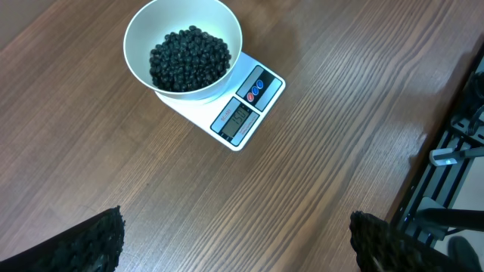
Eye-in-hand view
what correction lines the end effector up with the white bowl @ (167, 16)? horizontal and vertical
left: 12.1 centimeters, up: 7.3 centimeters
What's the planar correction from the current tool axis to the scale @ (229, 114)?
left: 2.3 centimeters, down: 7.3 centimeters
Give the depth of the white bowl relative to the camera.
38.8 centimeters
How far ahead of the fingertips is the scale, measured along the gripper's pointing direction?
30.8 centimeters
